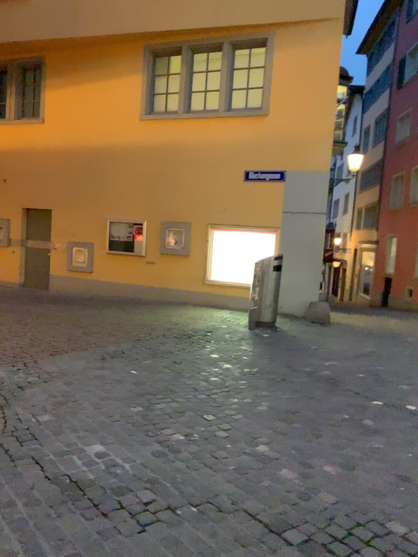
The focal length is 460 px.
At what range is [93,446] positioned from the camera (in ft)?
9.77

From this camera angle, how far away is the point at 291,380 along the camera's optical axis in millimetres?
4699

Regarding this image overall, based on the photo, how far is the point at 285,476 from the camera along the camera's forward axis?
107 inches

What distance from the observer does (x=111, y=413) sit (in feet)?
11.6

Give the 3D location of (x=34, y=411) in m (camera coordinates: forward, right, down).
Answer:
(3.49, -1.31, 1.05)

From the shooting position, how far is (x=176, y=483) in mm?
2586

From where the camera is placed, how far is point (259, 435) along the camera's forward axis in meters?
3.31

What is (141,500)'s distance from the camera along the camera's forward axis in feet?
7.85

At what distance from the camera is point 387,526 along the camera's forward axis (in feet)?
7.54

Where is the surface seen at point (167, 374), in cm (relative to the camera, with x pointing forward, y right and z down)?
(470, -41, 104)

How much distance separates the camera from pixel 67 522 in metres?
2.18

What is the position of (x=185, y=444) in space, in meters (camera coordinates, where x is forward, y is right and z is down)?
(3.09, -0.16, 1.15)

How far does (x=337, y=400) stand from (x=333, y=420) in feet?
1.68

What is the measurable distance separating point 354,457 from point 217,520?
1.20m
